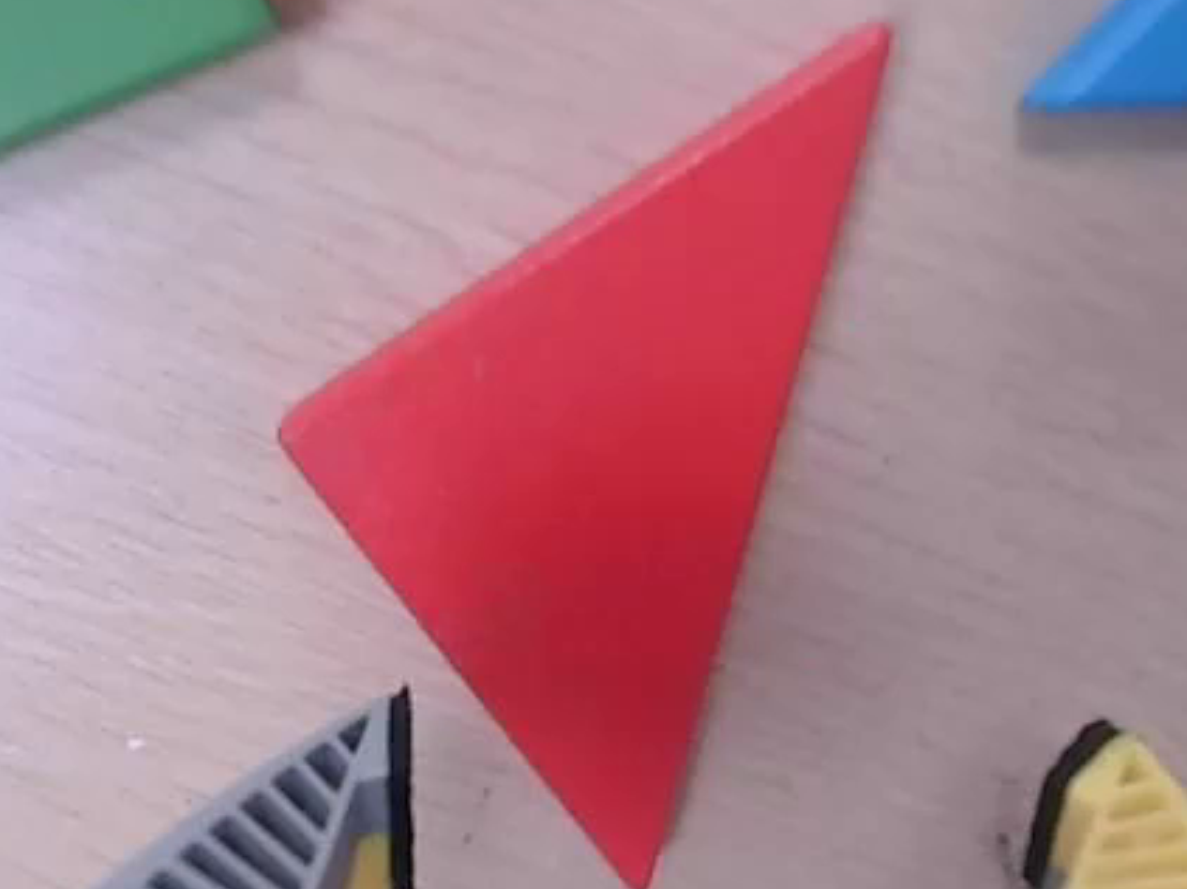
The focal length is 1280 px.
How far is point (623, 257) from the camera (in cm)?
12.4
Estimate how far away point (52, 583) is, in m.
0.139
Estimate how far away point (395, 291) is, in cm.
12.8
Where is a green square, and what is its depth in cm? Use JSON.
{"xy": [4, 12], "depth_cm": 11.1}
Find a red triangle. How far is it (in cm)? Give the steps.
Location: (547, 462)
Opposite edges: (380, 349), (770, 460)
Size in the image = √((770 − 380)² + (460 − 349)²) = 405 px
Actual size ≈ 4.1 cm
Distance = focal length × actual size ÷ size in the image = 1280 × 4.1 ÷ 405 = 13.0 cm
